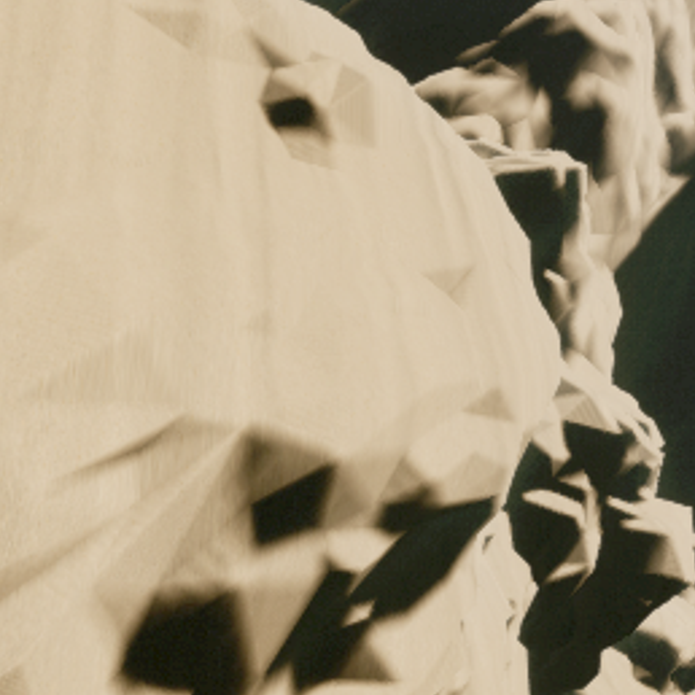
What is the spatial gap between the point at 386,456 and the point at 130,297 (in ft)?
8.38

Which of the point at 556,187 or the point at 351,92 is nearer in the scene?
the point at 351,92

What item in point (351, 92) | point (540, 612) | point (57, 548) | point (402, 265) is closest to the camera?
point (57, 548)

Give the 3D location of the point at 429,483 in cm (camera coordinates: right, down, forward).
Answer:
(84, 125, 838)

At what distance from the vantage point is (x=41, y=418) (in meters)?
6.47

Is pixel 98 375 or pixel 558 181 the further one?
pixel 558 181

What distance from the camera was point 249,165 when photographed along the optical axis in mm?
9690

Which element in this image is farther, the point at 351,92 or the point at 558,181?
the point at 558,181

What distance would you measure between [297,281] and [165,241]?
124 cm

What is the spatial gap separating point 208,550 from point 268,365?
157 cm

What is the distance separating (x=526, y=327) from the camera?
34.7ft

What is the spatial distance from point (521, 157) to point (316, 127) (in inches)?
334

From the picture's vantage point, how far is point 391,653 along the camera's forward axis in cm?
856

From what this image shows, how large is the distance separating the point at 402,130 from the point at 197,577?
6643mm

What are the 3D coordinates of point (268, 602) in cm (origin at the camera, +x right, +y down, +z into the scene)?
(-54, 195, 735)

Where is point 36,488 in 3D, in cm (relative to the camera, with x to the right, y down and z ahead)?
(-192, 86, 627)

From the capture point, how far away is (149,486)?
6897 mm

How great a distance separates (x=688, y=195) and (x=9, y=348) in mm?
27838

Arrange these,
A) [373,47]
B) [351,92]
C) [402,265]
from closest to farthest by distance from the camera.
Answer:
1. [402,265]
2. [351,92]
3. [373,47]

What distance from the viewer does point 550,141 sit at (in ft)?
80.3

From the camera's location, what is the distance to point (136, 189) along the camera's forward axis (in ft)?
27.7

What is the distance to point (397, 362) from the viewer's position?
325 inches

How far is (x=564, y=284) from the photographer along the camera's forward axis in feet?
65.0
